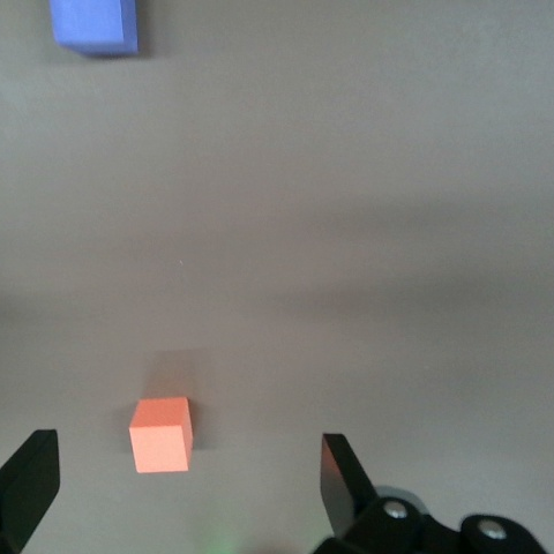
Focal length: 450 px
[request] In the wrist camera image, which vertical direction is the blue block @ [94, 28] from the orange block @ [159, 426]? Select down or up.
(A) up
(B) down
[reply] A
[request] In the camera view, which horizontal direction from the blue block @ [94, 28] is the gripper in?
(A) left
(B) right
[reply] B
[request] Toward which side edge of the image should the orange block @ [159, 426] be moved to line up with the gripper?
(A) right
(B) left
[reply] A
